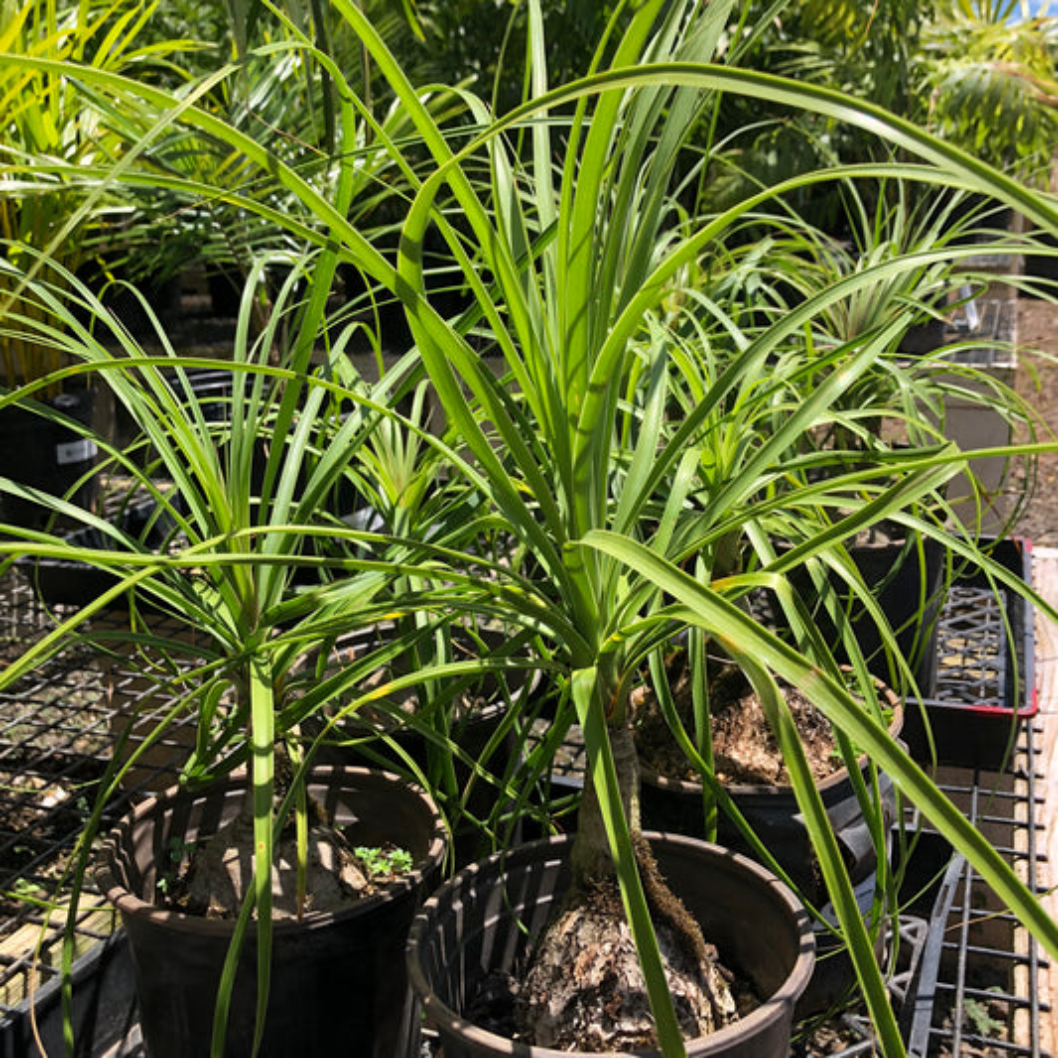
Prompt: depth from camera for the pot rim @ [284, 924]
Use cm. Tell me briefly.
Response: The pot rim @ [284, 924] is at a depth of 126.8 cm.

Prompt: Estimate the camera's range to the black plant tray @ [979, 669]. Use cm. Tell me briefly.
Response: From the lens, the black plant tray @ [979, 669] is about 196.8 cm away.

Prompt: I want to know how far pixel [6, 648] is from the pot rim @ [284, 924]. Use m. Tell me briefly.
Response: A string stretched from pixel [6, 648] to the pot rim @ [284, 924] would measure 1.030 m.

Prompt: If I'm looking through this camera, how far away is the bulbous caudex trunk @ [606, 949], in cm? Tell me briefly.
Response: The depth of the bulbous caudex trunk @ [606, 949] is 121.4 cm.

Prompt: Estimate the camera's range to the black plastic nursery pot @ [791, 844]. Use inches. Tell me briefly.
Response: Along the camera's viewing axis, the black plastic nursery pot @ [791, 844] is 56.2 in out.

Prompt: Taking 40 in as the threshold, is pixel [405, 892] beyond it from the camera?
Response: Yes

